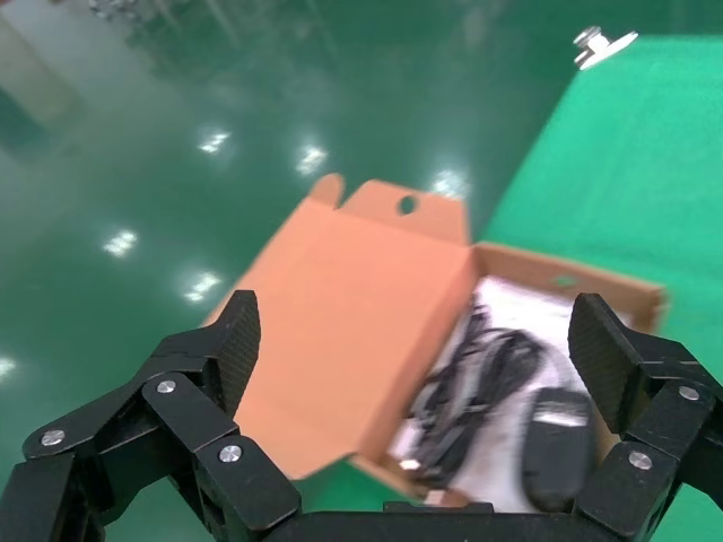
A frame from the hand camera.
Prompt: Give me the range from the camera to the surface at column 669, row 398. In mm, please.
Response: About 99 millimeters from the camera.

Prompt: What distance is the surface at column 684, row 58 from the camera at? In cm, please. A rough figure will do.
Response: The camera is 60 centimeters from the surface at column 684, row 58.

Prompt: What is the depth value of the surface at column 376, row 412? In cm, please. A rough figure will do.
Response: Approximately 43 centimeters.

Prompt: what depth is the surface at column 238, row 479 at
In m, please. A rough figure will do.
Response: It's roughly 0.08 meters from the lens.

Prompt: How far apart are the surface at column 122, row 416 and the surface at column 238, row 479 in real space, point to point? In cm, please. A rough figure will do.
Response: About 4 centimeters, straight-line.

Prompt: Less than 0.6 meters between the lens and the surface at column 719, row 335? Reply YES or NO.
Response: YES

